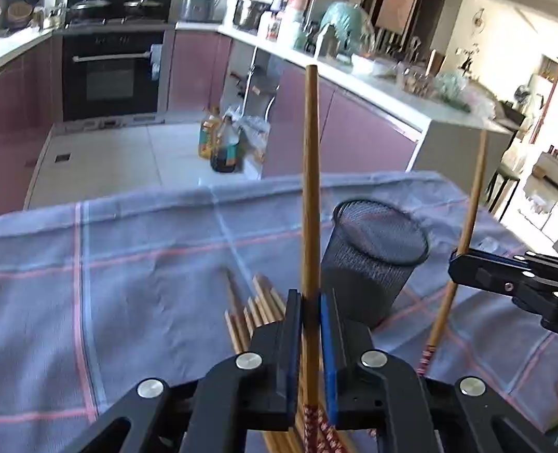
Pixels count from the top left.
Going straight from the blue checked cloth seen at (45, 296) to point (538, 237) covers 3872 millimeters.
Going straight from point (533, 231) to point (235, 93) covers 3391 millimeters.
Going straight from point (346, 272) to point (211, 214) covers 188 millimeters.
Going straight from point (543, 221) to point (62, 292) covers 4385 millimeters.
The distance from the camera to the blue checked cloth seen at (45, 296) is 235 millimeters.
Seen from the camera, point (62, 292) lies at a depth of 245 millimeters.
